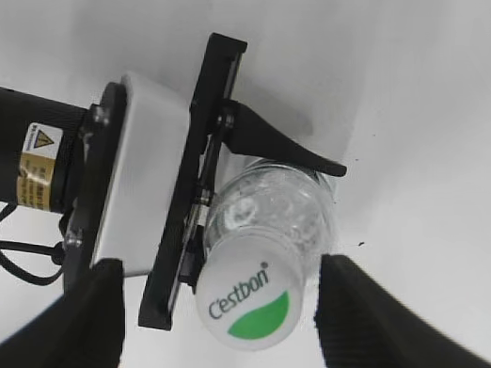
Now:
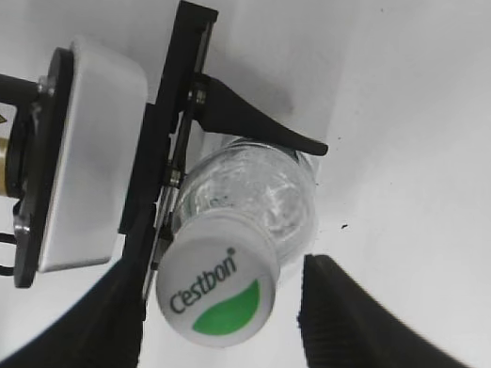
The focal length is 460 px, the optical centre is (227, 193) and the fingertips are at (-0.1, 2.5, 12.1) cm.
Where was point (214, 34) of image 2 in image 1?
[243, 63]
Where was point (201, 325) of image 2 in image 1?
[236, 329]
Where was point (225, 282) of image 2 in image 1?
[258, 292]
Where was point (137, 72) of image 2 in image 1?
[182, 105]
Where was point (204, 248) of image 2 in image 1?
[239, 261]
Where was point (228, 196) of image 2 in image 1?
[256, 214]
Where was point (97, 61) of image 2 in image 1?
[148, 96]
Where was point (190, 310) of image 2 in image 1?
[226, 316]
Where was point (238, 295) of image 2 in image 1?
[270, 303]
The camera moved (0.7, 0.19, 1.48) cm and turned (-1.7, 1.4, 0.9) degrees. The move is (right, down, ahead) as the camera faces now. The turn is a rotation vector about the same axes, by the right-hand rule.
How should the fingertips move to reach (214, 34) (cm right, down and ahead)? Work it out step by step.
In image 1: (243, 63)
Lens distortion: small, but the point shifts too little to triangulate reliably
Depth ≈ 27.4 cm
Right of the camera = (x - centre x) · depth / focal length = (214 - 227) · 27.4 / 460 = -0.8 cm
Down from the camera = (y - centre y) · depth / focal length = (34 - 193) · 27.4 / 460 = -9.5 cm
Offset = (right, down, depth) - fingertips = (-0.8, -9.5, 27.4) - (-0.1, 2.5, 12.1) = (-0.7, -12.0, 15.3) cm
Would the fingertips close on that exact spot? no
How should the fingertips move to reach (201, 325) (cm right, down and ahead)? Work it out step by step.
In image 1: (236, 329)
Lens distortion: small
Corrected for the turn = (236, 329) rotated by (1.7, -1.4, -0.9) degrees = (227, 314)
Parallax in x = 227 - 201 = 26 px
Pixels from centre = 227 - 227 = 0 px
Depth = (focal length · move right - pixels from centre · move ahead) / parallax = (460 · 0.7 - 0 · 1.48) / 26 = (322 - 0) / 26 = 322 / 26 = 12.4 cm
Right of the camera = (x - centre x) · depth / focal length = (201 - 227) · 12.4 / 460 = -0.7 cm
Down from the camera = (y - centre y) · depth / focal length = (325 - 193) · 12.4 / 460 = 3.6 cm
Offset = (right, down, depth) - fingertips = (-0.7, 3.6, 12.4) - (-0.1, 2.5, 12.1) = (-0.6, 1.1, 0.3) cm
Would the fingertips close on that exact spot? maybe
